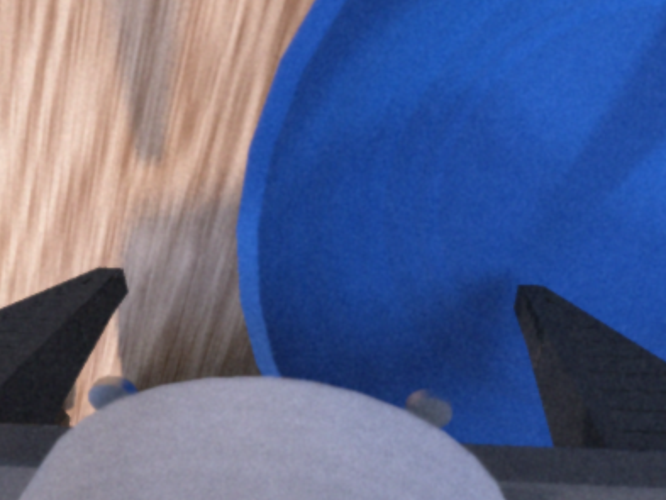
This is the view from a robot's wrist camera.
### What distance separates the bowl at (538,155) from the camera? Give it in centimetres. Leave out the unit.
10.2

### Is point (12,278) nearer than 27 centimeters to the camera or not?
Yes.

### I'd like the distance from the camera to point (617,85). Give it in centimetres. Leave out the unit.
9.4

